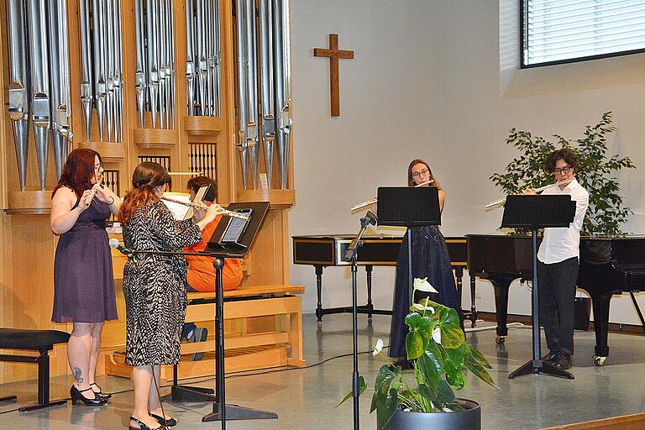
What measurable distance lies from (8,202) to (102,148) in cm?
77

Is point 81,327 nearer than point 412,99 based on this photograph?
Yes

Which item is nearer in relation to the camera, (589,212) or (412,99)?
(589,212)

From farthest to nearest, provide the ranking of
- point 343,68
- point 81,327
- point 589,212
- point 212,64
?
point 343,68, point 589,212, point 212,64, point 81,327

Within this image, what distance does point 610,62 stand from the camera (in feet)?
31.2

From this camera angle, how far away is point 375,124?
1112cm

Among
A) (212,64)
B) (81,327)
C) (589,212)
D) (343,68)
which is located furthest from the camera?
(343,68)

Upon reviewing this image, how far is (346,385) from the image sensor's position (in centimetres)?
632

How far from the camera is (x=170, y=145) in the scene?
720 cm

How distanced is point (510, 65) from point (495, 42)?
0.30m

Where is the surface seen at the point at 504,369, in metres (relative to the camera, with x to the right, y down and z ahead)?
(1.29, 1.10, 6.80)

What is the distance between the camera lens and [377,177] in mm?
11109

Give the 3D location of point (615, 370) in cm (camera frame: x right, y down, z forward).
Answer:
(206, 110, 673)

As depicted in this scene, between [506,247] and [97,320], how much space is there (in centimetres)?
329

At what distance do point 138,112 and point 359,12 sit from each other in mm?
4547

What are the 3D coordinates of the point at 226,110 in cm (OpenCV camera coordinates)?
(-75, -81, 741)

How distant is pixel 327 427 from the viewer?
202 inches

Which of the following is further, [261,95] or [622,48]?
[622,48]

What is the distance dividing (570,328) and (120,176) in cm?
342

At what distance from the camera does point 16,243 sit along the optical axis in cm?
668

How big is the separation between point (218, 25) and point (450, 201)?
460 centimetres

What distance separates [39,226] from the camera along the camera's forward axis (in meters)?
6.77

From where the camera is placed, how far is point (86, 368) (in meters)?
5.79
